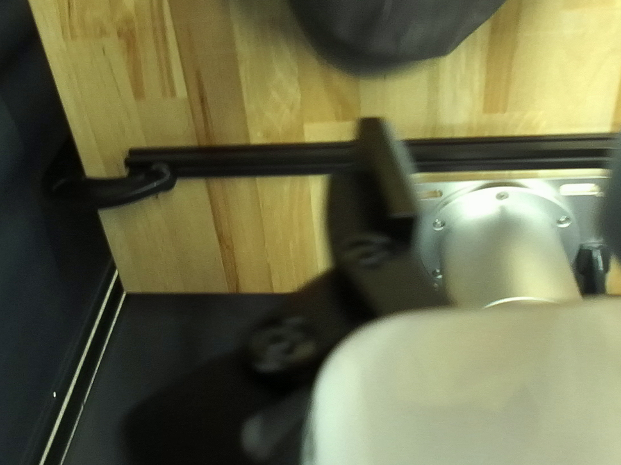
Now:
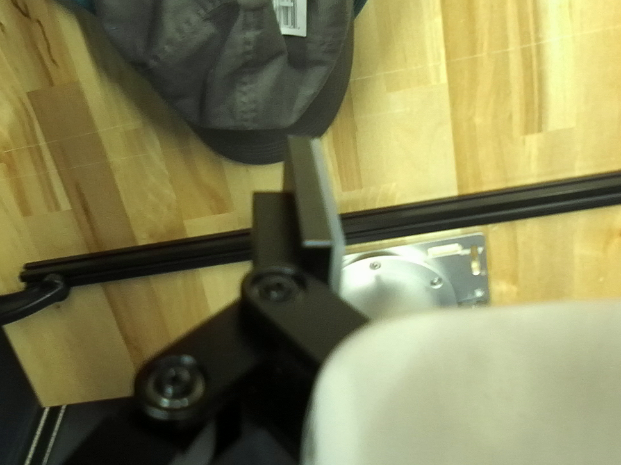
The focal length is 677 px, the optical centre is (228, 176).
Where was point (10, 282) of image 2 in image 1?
[112, 166]
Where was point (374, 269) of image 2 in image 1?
[500, 199]
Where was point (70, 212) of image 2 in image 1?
[185, 101]
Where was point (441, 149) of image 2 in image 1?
[605, 80]
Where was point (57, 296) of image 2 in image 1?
[162, 187]
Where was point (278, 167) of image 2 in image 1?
[419, 79]
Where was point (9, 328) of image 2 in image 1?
[103, 213]
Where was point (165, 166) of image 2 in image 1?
[295, 63]
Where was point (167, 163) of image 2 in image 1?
[299, 60]
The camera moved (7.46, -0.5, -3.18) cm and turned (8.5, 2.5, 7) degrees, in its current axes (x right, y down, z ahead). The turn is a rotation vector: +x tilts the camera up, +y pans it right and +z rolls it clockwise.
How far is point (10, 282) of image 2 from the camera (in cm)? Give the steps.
Same point in image 1: (112, 166)
Lens distortion: small
With the camera's turn undone = (112, 166) rotated by (-8.5, -2.5, -7) degrees = (86, 283)
Shift in x = 86 − 10 = 76 px
Pixels from centre = 86 − 228 = -142 px
Depth = (focal length × move right − pixels from centre × move ahead) / shift = (677 × 7.46 − (-142) × (-3.18)) / 76 = (5050.42 − 451.56) / 76 = 4598.86 / 76 = 60.5 cm
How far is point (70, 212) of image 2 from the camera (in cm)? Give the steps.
Same point in image 1: (185, 101)
Lens distortion: small
With the camera's turn undone = (185, 101) rotated by (-8.5, -2.5, -7) degrees = (153, 209)
Shift in x = 153 − 70 = 83 px
Pixels from centre = 153 − 228 = -75 px
Depth = (focal length × move right − pixels from centre × move ahead) / shift = (677 × 7.46 − (-75) × (-3.18)) / 83 = (5050.42 − 238.5) / 83 = 4811.92 / 83 = 58.0 cm
